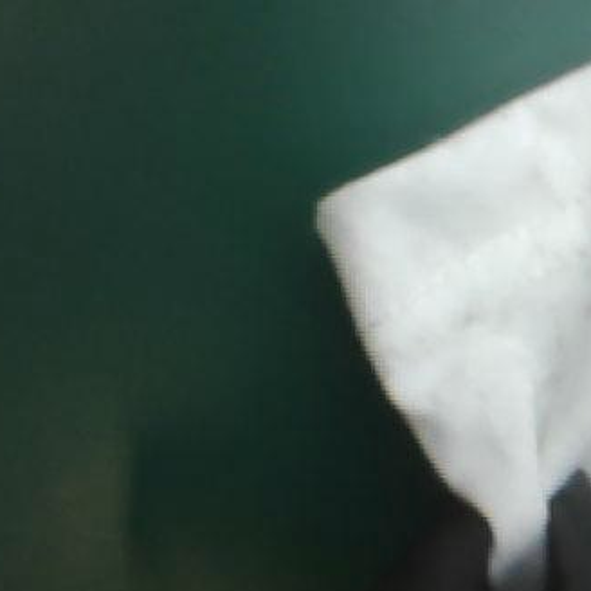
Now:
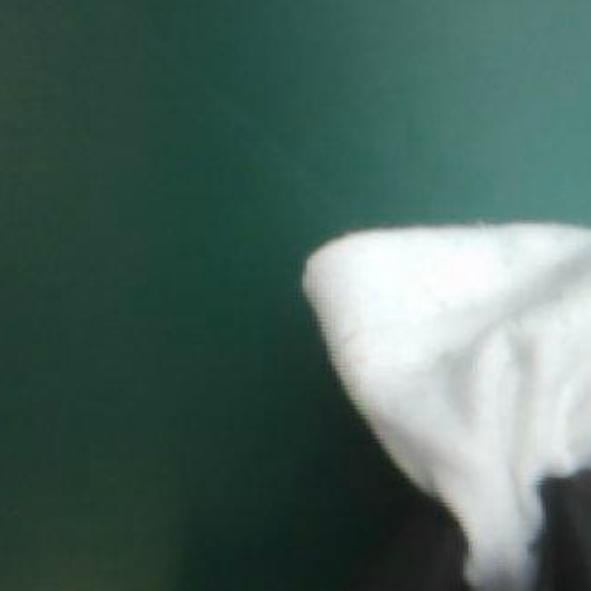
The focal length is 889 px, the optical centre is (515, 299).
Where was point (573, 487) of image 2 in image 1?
on the gripper
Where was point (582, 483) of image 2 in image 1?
on the gripper
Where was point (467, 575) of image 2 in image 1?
on the gripper
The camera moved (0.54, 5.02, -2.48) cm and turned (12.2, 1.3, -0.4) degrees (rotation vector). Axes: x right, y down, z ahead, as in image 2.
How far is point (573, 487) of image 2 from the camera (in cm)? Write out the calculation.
Same point in image 1: it moves with the camera, so can't triangulate
Depth by eye ~ 10.9 cm
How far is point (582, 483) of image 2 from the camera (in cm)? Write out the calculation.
Same point in image 1: it moves with the camera, so can't triangulate
Depth by eye ~ 11.1 cm
